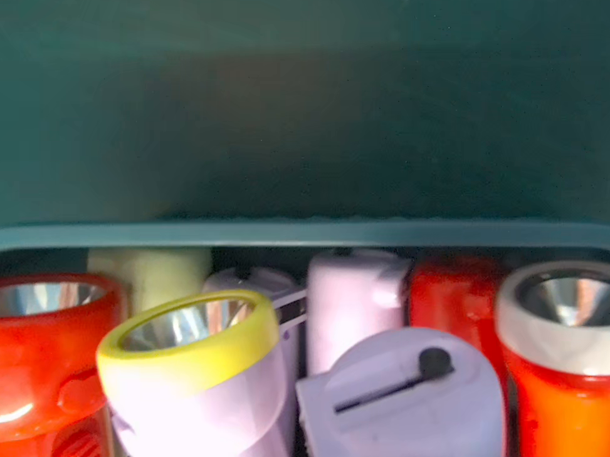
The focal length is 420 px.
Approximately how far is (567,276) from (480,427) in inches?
2.41

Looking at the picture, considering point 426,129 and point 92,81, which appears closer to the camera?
point 426,129

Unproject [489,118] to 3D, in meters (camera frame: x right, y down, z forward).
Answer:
(0.071, -0.040, 0.153)

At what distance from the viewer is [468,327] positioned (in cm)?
12.9

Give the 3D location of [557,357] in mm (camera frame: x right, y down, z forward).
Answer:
(69, 33, 102)

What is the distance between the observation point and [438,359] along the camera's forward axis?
7.4 cm

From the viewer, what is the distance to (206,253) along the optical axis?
0.17 metres

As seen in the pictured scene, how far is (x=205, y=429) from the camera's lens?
0.12m

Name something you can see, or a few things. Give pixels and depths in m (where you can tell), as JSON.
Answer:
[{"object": "lilac plastic flashlight", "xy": [399, 409]}, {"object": "packed flashlights", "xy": [19, 396], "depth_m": 0.134}, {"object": "blue-grey plastic tub", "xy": [320, 230]}]

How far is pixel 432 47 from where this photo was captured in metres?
0.15

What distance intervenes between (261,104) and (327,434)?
13.0 cm

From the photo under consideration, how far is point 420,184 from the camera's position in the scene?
16.4 cm

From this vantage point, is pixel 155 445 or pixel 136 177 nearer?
pixel 155 445

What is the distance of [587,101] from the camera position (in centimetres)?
14.2

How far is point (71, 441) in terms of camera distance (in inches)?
5.57

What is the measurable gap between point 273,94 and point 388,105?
0.04m

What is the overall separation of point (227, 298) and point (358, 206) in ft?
0.22

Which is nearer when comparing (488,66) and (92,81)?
(488,66)
